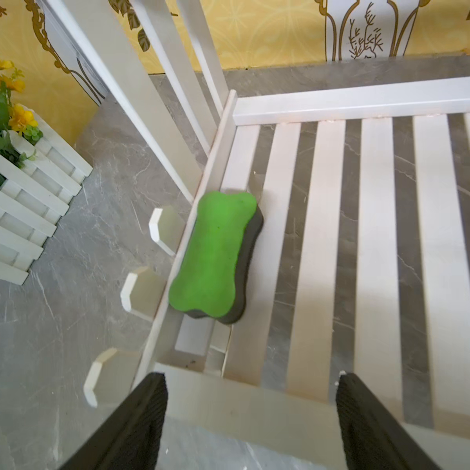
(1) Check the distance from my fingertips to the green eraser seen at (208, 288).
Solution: 0.052 meters
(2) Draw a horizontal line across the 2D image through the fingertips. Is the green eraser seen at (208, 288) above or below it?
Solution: above
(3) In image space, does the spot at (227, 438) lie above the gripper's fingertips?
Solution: no
